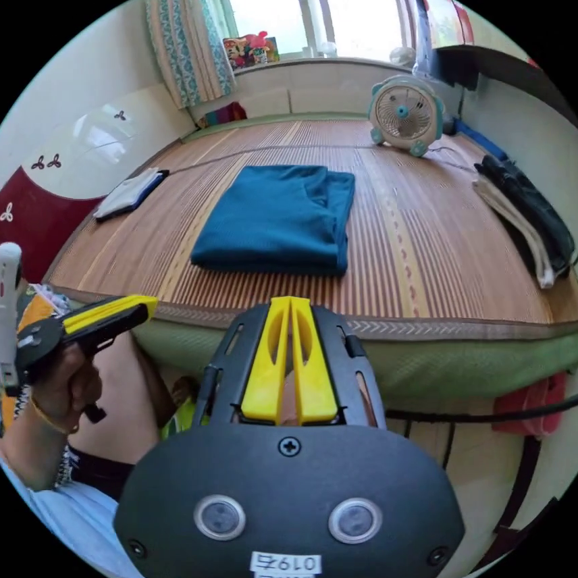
From where the camera is, is pixel (431,275) the more distant one compared to pixel (185,298)? Reply YES or NO.
Answer:
NO
hey which is further back, pixel (128,387) or pixel (418,173)
Answer:
That would be pixel (418,173).
Determine the distance from pixel (418,173) to pixel (223,302).
Answer:
It comes to 689mm.
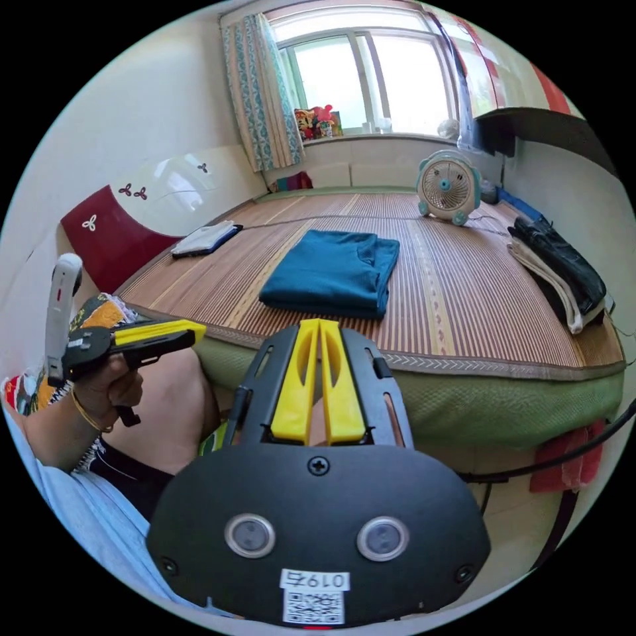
From where the camera is, is pixel (273,197) the more distant one compared to pixel (444,314)? Reply YES or NO.
Answer:
YES
hey which is further back, pixel (195,204) or pixel (314,217)
Answer:
That would be pixel (195,204).
Determine the distance from pixel (462,322) to pixel (444,314).
Answer:
It comes to 40mm.
